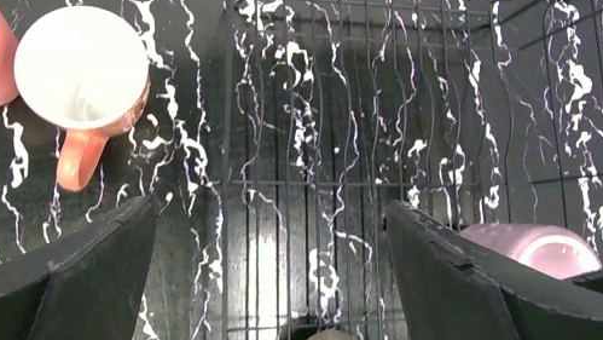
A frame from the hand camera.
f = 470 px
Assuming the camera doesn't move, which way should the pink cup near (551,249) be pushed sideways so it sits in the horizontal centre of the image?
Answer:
left
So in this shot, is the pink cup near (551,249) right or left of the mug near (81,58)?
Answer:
right
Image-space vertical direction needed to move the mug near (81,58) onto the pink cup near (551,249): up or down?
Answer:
down
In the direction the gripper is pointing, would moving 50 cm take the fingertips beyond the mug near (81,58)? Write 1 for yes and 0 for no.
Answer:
1
